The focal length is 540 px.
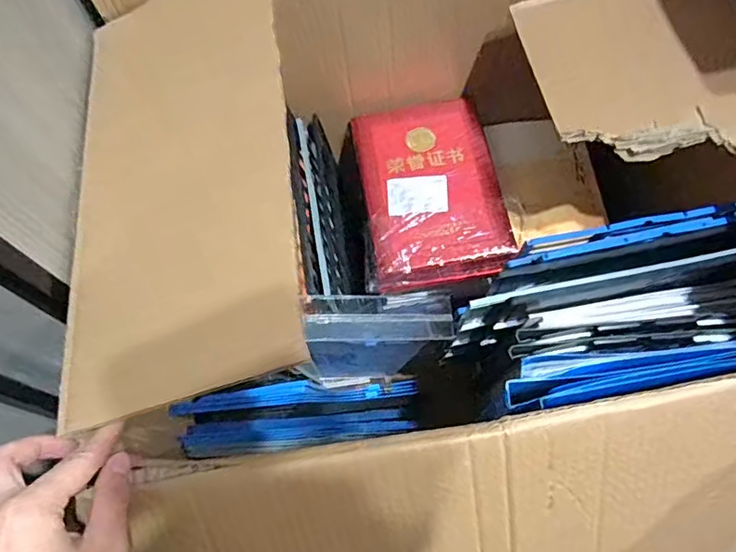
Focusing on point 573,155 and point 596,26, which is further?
point 573,155

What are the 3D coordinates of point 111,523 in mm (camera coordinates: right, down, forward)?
(-151, 146, 324)

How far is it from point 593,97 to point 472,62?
0.165 meters

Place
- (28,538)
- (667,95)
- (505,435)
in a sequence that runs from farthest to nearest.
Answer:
(667,95), (505,435), (28,538)

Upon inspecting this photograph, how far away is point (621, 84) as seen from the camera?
0.546m

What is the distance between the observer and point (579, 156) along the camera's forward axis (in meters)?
0.711

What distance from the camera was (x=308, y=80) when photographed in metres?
0.648

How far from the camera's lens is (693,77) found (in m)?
0.487

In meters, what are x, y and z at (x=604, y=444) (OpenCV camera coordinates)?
(0.161, 0.115, 0.358)

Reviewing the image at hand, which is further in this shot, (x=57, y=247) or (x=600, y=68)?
(x=600, y=68)

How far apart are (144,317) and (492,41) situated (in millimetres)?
492

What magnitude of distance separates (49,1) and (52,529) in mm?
431

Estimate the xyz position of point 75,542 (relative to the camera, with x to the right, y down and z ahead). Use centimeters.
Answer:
(-16.1, 14.8, 30.5)

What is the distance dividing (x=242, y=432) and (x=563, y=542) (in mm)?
342

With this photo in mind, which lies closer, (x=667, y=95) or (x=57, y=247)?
(x=57, y=247)

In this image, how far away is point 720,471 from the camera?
1.289ft

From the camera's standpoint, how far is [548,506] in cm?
38.2

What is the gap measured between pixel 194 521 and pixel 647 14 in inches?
23.12

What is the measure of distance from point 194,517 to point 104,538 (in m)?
0.065

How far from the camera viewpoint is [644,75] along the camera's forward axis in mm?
528

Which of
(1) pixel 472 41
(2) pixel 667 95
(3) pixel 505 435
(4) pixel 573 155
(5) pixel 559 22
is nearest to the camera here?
(3) pixel 505 435

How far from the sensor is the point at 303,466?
35.9 cm

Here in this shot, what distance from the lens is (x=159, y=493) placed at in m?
0.360
